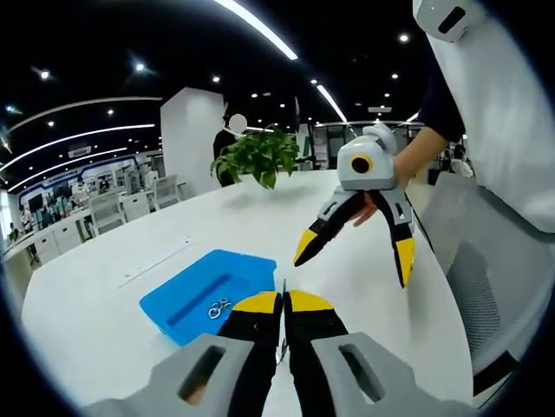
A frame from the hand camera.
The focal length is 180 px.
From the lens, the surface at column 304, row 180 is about 132 cm away.
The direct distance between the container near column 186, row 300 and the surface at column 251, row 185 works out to 66 cm.
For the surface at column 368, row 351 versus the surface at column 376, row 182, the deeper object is the surface at column 376, row 182.
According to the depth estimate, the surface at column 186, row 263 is 35 cm from the camera.
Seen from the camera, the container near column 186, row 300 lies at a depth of 22 cm.
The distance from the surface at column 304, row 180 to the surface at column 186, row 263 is 110 cm.
